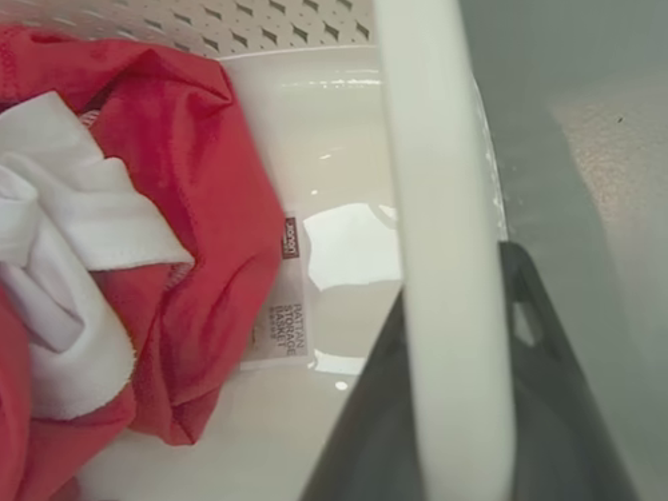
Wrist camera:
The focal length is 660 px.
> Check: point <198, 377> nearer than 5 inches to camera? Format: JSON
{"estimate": false}
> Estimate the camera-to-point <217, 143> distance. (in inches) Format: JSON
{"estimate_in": 9.8}
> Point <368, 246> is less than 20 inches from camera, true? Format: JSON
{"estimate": true}
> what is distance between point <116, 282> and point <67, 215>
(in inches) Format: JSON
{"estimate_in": 0.9}
